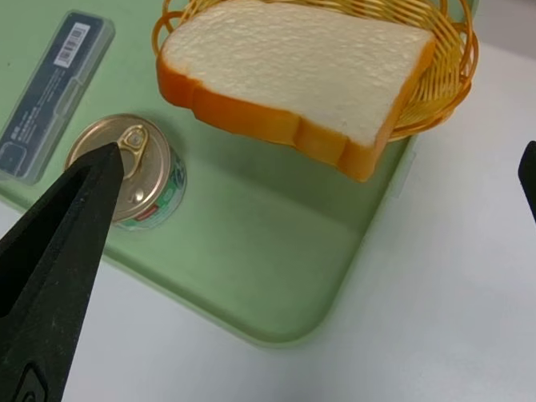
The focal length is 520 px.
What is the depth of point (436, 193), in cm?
30.1
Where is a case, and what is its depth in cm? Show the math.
Position in the image: (50, 93)
Edges: (3, 179), (101, 17)
Size in the image = sqrt((101 - 3)^2 + (179 - 17)^2) = 189 px
Physical size: about 12.8 cm
Depth = focal length * physical size / size in the image = 520 * 12.8 / 189 = 35.2 cm
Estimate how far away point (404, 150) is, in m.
0.309
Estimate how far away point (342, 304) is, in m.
0.291
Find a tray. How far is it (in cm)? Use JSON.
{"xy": [238, 266], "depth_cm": 30.7}
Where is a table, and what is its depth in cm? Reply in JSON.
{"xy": [478, 338], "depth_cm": 27.4}
